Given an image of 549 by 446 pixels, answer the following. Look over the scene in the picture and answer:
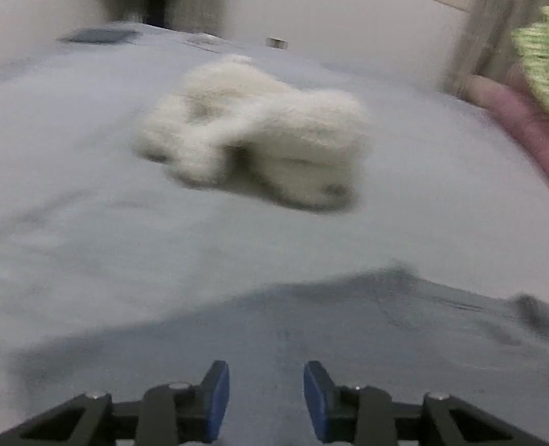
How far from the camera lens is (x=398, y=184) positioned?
0.502m

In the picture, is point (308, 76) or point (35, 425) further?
point (308, 76)

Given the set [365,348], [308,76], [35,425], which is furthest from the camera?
[308,76]

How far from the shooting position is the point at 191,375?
0.726 feet

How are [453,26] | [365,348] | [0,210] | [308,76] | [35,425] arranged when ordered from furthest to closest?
1. [453,26]
2. [308,76]
3. [0,210]
4. [365,348]
5. [35,425]

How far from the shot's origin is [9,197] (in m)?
0.340

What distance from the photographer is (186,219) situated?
0.352 m

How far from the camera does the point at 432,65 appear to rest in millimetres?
1963

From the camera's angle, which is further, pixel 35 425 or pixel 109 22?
pixel 109 22

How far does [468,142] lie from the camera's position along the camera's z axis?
761 millimetres

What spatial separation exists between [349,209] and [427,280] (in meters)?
0.121

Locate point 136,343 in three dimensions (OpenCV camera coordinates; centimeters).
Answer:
(-9.2, 7.8, 23.3)

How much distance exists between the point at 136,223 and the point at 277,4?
6.916 ft

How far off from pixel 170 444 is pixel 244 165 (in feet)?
1.286

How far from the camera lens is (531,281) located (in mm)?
379

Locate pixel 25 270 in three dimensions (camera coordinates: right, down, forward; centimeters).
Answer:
(-20.4, 3.2, 26.5)

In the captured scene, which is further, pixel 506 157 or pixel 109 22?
pixel 109 22

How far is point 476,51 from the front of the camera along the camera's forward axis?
67.02 inches

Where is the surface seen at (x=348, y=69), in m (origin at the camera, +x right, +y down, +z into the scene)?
(0.233, -0.496, 1.139)

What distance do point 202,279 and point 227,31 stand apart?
2.229m

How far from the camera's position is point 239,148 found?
393mm

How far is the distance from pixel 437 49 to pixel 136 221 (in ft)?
7.060

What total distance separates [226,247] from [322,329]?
113mm
